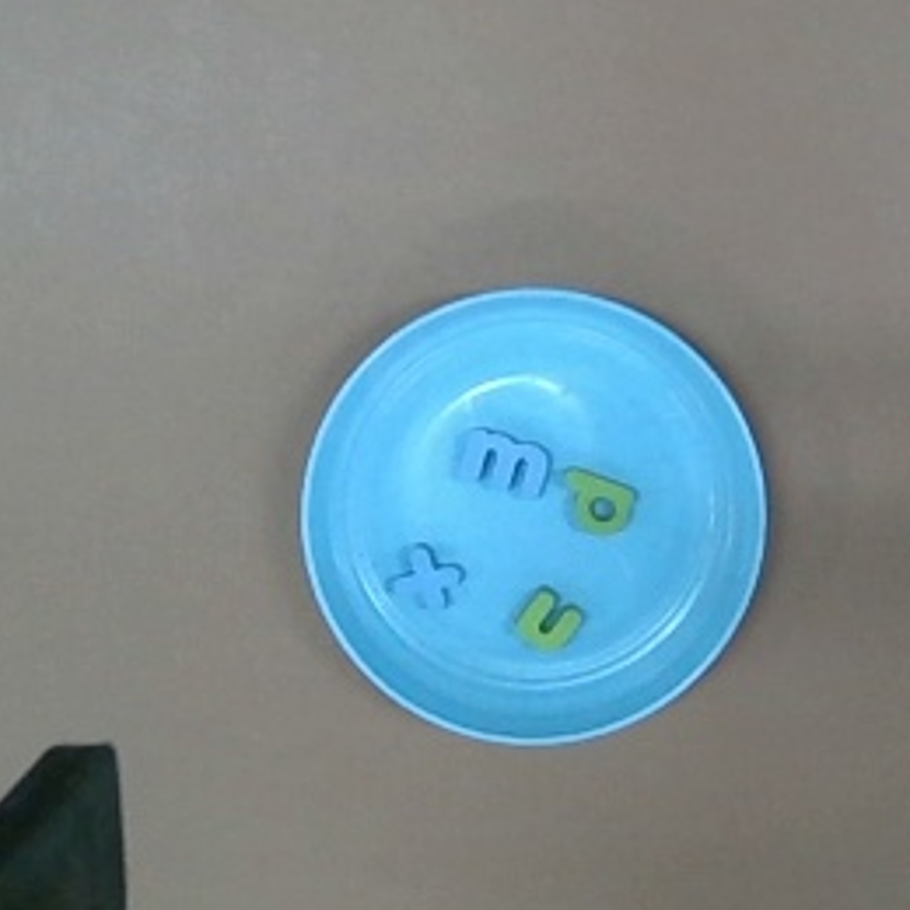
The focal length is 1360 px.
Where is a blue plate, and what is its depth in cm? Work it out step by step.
Pixel: (537, 484)
Edges: (302, 518), (764, 518)
Apparent span = 764 - 302 = 462 px
Actual span ≈ 20.0 cm
Distance from the camera = focal length × actual span / apparent span = 1360 × 20.0 / 462 = 58.9 cm
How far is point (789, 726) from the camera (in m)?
0.621
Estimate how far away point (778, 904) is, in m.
0.626
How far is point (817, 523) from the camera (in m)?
0.615
